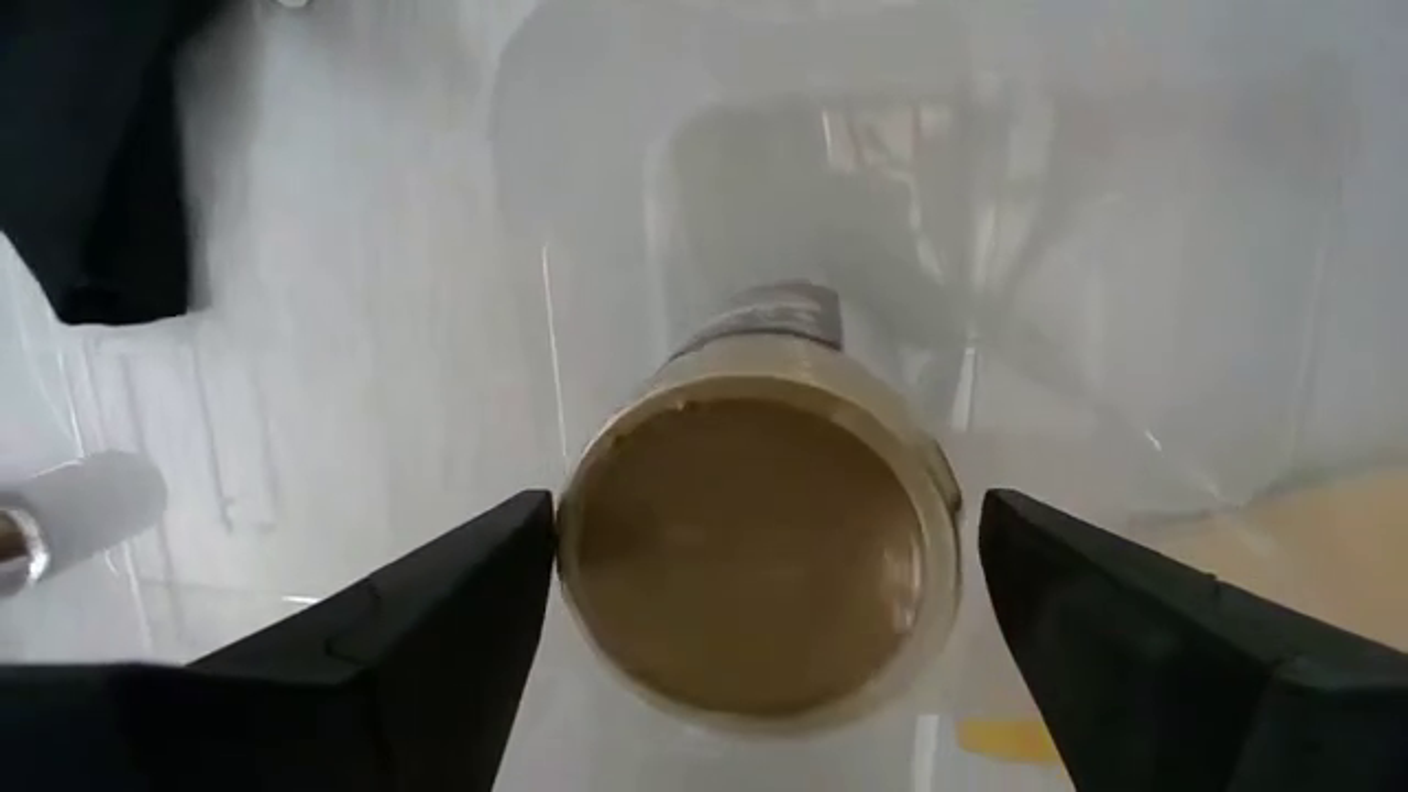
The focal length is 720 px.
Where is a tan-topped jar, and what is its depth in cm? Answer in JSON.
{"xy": [760, 559], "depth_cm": 10.3}
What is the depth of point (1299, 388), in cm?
19.8
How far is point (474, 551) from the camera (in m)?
0.082
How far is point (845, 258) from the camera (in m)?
0.206
